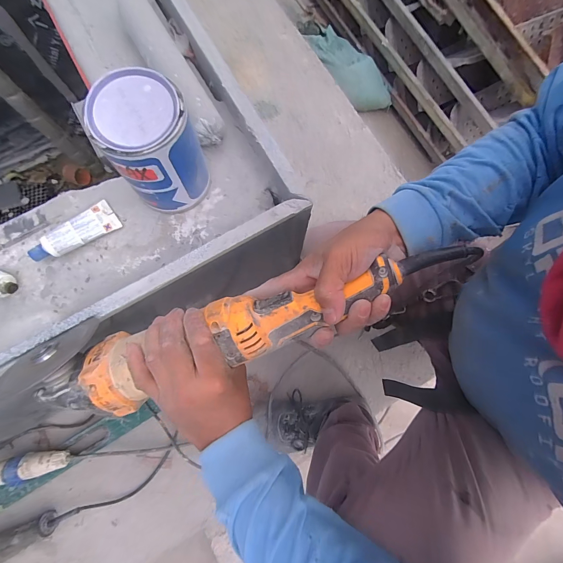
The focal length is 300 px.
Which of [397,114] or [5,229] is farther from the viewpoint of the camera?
[397,114]

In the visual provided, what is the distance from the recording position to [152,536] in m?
0.702

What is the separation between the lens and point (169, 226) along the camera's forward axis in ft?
1.324

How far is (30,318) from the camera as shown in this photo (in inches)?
15.10

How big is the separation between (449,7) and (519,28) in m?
0.323

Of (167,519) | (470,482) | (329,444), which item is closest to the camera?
(470,482)

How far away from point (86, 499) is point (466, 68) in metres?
2.124

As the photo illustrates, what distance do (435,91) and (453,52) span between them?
189 millimetres

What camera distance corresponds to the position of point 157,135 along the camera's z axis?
0.293 metres

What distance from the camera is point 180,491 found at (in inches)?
27.76

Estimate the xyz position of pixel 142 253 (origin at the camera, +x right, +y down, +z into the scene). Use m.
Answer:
(-0.187, -0.038, 0.398)

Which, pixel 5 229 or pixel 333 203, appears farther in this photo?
pixel 333 203

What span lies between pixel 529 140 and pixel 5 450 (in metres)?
1.130

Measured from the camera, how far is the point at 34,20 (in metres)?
1.157

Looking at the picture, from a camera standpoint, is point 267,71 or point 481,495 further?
point 267,71

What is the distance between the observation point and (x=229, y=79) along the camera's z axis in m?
0.404

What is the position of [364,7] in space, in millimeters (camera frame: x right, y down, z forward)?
(462, -1515, 1635)

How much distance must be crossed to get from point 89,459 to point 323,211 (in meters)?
0.870

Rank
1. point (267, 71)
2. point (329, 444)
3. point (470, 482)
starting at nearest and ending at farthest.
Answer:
point (470, 482) → point (329, 444) → point (267, 71)

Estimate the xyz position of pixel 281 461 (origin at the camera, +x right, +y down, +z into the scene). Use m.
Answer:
(0.000, 0.169, 0.278)

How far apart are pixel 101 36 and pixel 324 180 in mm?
584

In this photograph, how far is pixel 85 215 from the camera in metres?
0.391

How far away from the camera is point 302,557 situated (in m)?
0.216
